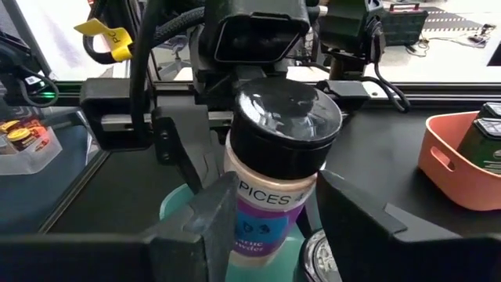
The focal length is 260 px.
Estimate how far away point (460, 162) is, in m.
0.244
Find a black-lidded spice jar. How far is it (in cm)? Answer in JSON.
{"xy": [479, 148], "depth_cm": 24.1}
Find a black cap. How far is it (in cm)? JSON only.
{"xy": [287, 118], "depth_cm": 9.6}
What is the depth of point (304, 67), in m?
0.562
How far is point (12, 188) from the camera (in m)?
0.712
